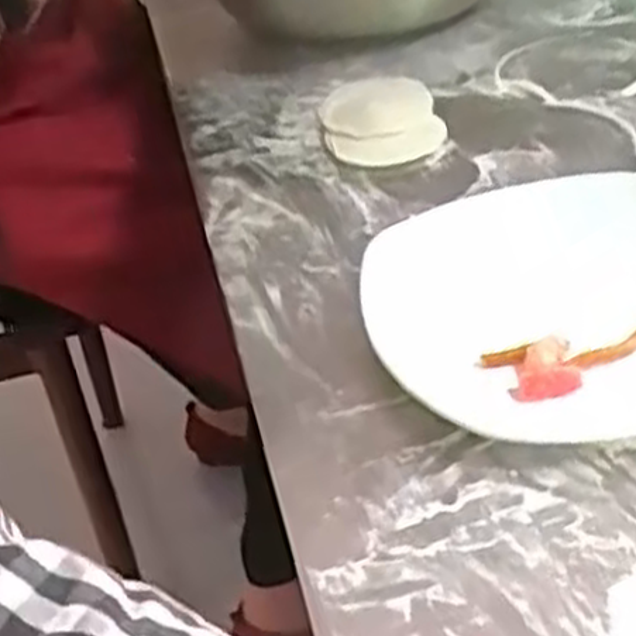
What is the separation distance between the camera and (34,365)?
0.884m

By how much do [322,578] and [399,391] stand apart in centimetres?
10.2

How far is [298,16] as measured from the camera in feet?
2.591

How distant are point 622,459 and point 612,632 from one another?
0.265 ft

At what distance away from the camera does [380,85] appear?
71.3cm

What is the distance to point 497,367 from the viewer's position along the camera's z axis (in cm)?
45.3

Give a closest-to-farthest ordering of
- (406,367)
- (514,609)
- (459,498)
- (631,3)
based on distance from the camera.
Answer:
(514,609) < (459,498) < (406,367) < (631,3)

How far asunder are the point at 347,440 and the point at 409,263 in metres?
0.101

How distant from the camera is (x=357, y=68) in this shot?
77.2 centimetres

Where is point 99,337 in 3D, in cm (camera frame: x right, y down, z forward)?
(-23.9, 2.2, 120.7)

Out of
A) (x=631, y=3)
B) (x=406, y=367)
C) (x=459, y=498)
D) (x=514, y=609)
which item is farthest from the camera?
(x=631, y=3)

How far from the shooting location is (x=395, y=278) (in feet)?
1.655

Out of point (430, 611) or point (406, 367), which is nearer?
point (430, 611)

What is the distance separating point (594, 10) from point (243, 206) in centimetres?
34.8

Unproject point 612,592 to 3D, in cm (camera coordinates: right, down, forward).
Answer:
(10.1, 9.5, 36.6)

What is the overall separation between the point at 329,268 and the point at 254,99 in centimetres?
20.3

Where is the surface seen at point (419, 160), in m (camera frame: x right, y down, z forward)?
(0.058, -0.091, 0.619)

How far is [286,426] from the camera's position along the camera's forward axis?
0.463 m

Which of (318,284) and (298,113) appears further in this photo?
(298,113)

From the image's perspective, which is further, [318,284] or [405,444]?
[318,284]

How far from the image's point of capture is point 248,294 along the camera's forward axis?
0.540 meters

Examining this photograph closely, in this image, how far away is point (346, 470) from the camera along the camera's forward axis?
43.4 centimetres

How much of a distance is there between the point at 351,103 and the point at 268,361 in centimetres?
25.2
